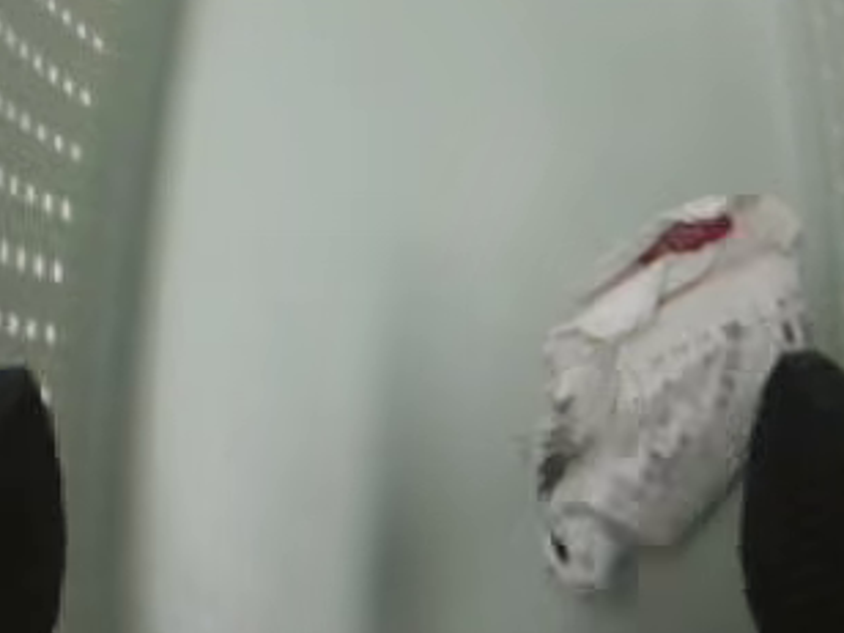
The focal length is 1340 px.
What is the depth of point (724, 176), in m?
0.234
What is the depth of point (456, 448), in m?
0.221
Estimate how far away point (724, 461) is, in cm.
21.9
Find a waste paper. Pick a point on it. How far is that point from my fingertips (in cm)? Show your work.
Where the fingertips would meet: at (412, 470), depth ≈ 12.1 cm
Waste paper: at (664, 387), depth ≈ 21.7 cm
Forward = object depth - fingertip depth = 21.7 - 12.1 = 9.6 cm
Right of the fingertips ≈ 4.0 cm
Down from the fingertips ≈ 0.7 cm
Straight-line distance = √(forward² + right² + down²) = √(9.6² + 4.0² + 0.7²) = 10.4 cm
